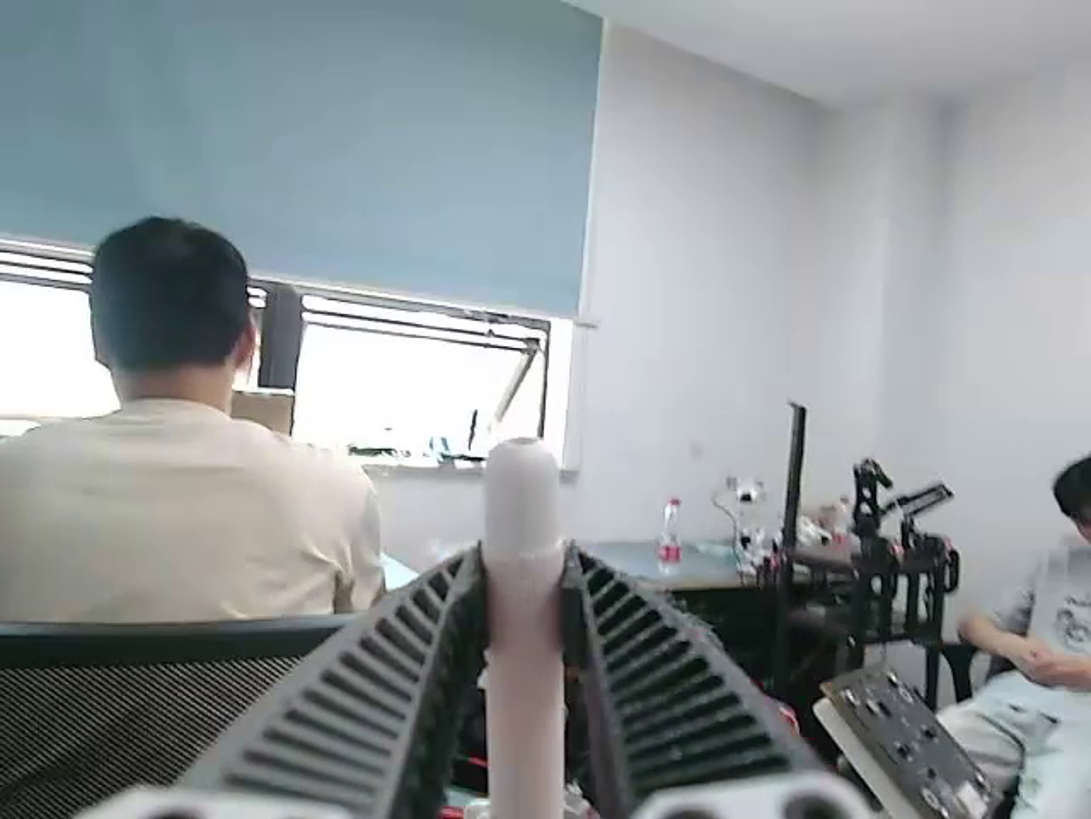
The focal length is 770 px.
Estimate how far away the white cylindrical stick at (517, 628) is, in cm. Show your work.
Real span ≈ 1.1 cm
Endpoints: (490, 628), (558, 628)
Span in pixels = 558 - 490 = 68 px
Depth = focal length * real span / span in pixels = 770 * 1.1 / 68 = 12.5 cm
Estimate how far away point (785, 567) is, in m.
2.131
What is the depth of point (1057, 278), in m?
2.472
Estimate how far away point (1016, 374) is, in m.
2.543
